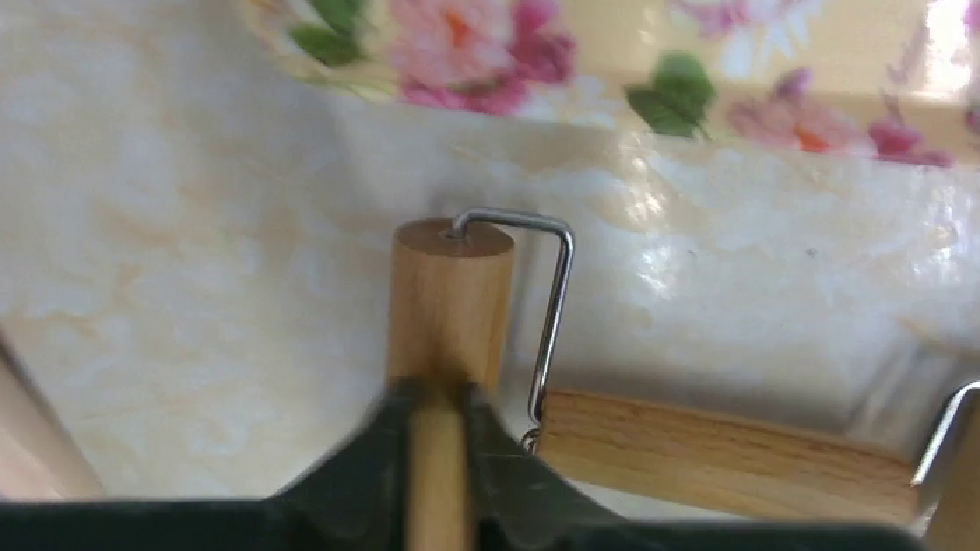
fingertip-nearest of the wooden roller @ (450, 272), the floral tray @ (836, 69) - the wooden roller
